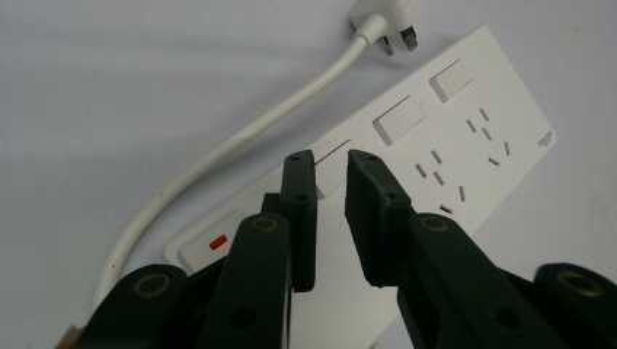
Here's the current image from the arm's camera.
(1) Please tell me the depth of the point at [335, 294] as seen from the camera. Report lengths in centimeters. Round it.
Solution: 13 cm
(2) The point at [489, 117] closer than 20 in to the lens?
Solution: yes
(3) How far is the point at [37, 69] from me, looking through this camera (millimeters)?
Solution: 134 mm
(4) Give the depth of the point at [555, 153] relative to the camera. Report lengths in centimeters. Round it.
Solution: 22 cm
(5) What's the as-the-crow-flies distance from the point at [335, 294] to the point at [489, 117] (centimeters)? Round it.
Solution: 13 cm
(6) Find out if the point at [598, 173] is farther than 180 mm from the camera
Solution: yes
